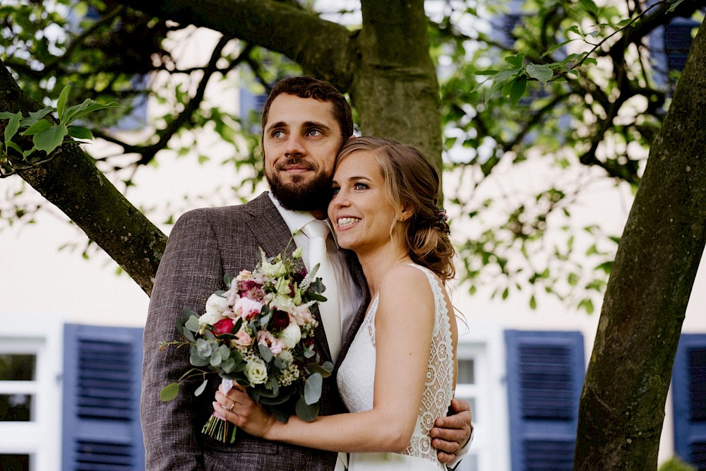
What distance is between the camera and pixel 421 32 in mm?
3564

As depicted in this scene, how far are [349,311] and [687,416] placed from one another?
4.68m

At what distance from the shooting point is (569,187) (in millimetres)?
7047

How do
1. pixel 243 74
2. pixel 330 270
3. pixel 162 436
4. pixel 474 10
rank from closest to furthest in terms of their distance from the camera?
pixel 162 436
pixel 330 270
pixel 474 10
pixel 243 74

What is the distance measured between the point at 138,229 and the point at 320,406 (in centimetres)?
80

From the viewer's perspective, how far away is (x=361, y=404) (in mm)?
2459

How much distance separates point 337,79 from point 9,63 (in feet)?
6.47

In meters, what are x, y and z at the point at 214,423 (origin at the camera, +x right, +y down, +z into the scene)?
(-0.35, 0.47, 2.26)

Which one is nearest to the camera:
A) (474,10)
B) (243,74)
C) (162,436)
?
(162,436)

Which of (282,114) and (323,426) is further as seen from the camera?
(282,114)

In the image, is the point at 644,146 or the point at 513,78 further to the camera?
the point at 644,146

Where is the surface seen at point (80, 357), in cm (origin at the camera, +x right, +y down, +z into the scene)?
(-188, 85, 620)

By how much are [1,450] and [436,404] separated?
441cm

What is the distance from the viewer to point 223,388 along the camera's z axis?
221 centimetres

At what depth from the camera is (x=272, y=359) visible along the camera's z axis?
2.10m

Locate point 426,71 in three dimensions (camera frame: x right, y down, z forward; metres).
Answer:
(0.29, -0.65, 3.56)

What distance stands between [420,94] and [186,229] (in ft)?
4.52

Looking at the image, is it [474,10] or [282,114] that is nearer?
[282,114]

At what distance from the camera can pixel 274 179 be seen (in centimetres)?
275

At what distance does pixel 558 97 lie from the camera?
534 cm

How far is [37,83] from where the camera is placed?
488cm

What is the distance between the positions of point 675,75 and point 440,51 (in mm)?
1514

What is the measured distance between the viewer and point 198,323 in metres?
2.16
